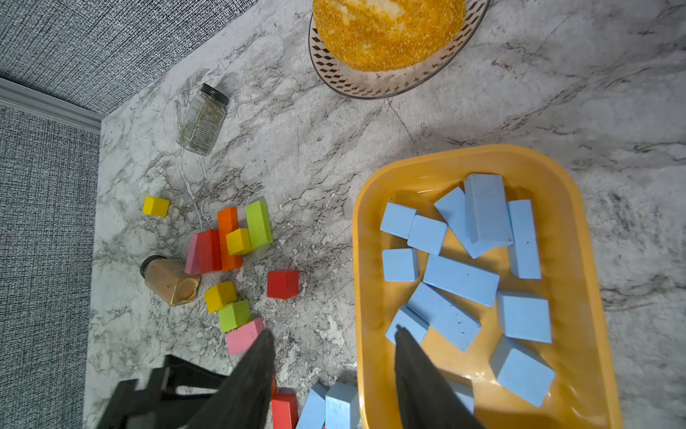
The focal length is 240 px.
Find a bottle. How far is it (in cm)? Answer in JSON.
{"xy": [174, 285], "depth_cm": 37.3}
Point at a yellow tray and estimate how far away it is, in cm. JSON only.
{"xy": [582, 403], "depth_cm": 16.8}
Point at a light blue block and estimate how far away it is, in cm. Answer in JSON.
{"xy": [522, 251], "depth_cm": 19.8}
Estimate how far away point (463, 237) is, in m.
0.229
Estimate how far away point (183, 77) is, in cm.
51.4
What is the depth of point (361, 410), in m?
0.203
